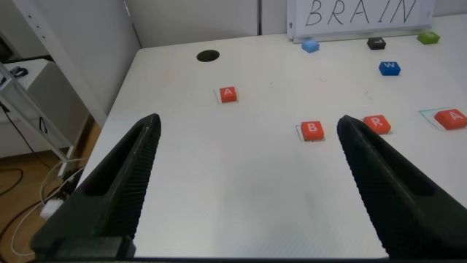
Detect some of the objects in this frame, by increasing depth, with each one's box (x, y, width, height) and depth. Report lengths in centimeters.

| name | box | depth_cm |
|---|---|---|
| red letter block | [435, 109, 32, 21] | 37.0 |
| red letter block | [363, 115, 28, 19] | 37.7 |
| red letter block | [301, 121, 23, 20] | 37.7 |
| red letter block | [220, 86, 17, 17] | 45.9 |
| blue letter block | [379, 62, 22, 14] | 47.4 |
| black block | [367, 37, 19, 13] | 54.0 |
| green block | [417, 31, 23, 14] | 54.1 |
| light blue block | [301, 40, 19, 13] | 55.8 |
| whiteboard | [287, 0, 148, 37] | 58.0 |
| white power strip | [40, 199, 23, 20] | 99.1 |

